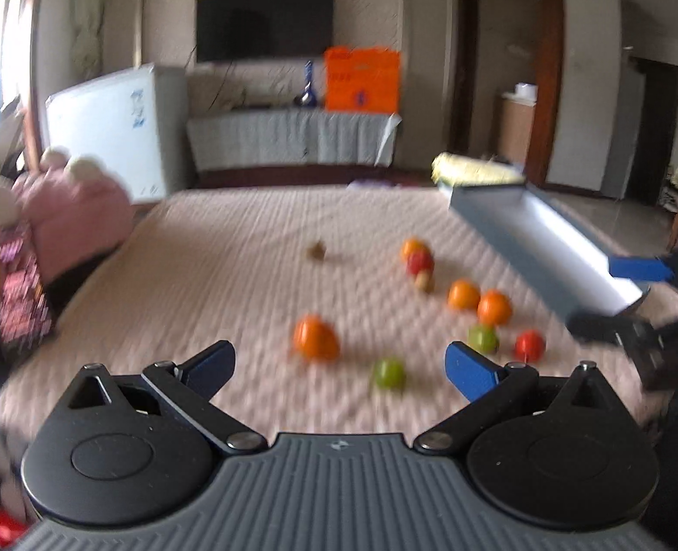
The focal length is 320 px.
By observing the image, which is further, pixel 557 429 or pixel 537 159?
pixel 537 159

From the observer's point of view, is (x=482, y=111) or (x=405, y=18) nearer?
(x=405, y=18)

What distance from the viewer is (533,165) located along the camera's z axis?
239.1cm

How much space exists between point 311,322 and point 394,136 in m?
1.712

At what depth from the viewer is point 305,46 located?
168.8 centimetres

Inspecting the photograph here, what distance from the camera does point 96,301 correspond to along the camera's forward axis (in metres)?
0.305

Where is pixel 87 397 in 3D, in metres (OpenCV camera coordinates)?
(-0.074, 0.037, 0.069)

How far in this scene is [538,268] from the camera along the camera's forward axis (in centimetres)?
32.8

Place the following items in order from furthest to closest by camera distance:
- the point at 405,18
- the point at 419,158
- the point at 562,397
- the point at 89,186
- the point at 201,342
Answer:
1. the point at 419,158
2. the point at 405,18
3. the point at 89,186
4. the point at 201,342
5. the point at 562,397

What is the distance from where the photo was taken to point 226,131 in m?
1.667

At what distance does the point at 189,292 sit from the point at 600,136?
340.0 centimetres

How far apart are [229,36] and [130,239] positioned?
6.334ft

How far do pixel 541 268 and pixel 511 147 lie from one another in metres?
3.283

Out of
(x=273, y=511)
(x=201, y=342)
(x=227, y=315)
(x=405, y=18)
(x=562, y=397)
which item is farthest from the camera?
(x=405, y=18)

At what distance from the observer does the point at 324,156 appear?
1.793 meters

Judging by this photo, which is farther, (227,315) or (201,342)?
(227,315)

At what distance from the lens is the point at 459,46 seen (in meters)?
1.751

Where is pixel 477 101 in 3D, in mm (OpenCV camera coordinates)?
(1473, -1838, 2861)

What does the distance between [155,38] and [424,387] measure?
101.24 inches

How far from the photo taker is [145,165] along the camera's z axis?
1.510m

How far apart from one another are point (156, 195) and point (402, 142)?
1.655m

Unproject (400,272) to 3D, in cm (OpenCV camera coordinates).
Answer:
(7.2, -0.4, 37.2)

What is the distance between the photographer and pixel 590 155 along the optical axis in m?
2.198
